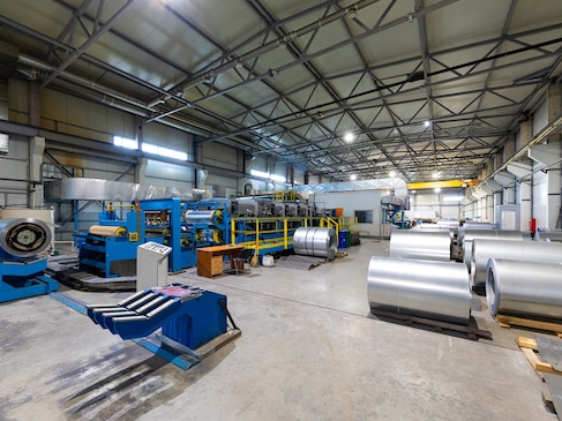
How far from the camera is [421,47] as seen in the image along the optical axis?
756 centimetres

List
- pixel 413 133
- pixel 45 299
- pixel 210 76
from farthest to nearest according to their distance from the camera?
pixel 413 133 > pixel 210 76 > pixel 45 299

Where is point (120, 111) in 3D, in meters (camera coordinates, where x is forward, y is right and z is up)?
(10.91, -7.28, 4.45)

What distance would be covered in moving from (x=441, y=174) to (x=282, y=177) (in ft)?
64.3

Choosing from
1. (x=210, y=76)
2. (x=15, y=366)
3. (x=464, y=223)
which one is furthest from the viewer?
(x=464, y=223)

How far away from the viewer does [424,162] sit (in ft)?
73.0

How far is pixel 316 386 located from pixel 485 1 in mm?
8376

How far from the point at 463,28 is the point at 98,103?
41.2ft

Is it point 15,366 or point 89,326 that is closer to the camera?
point 15,366

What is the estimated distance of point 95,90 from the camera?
28.4 feet

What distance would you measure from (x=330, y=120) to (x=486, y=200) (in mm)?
21764

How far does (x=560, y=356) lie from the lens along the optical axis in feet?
9.17

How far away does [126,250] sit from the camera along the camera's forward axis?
5372 millimetres

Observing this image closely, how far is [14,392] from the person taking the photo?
1.90 m

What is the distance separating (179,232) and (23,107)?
300 inches

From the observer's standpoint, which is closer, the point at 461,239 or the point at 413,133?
the point at 461,239

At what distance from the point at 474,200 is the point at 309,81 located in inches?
1179

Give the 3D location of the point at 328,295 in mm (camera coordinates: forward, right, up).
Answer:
(5005, 873, -1666)

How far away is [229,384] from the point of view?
2.20 meters

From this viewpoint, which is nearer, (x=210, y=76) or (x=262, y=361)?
(x=262, y=361)

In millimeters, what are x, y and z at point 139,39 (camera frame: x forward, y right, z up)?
(6906, -4020, 4770)

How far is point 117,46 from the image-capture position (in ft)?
23.1

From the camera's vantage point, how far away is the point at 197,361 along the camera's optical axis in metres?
2.48
